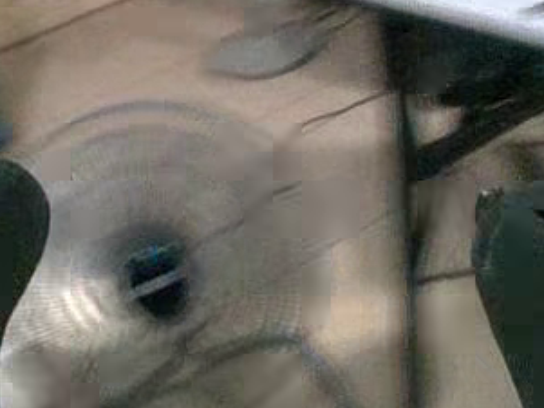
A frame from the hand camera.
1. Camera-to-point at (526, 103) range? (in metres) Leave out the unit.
0.85
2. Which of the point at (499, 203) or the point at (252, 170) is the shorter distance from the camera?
point at (499, 203)
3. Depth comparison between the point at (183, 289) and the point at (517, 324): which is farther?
point at (183, 289)
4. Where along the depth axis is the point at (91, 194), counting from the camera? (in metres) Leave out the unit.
0.87
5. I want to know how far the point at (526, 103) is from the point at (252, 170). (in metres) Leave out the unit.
0.32
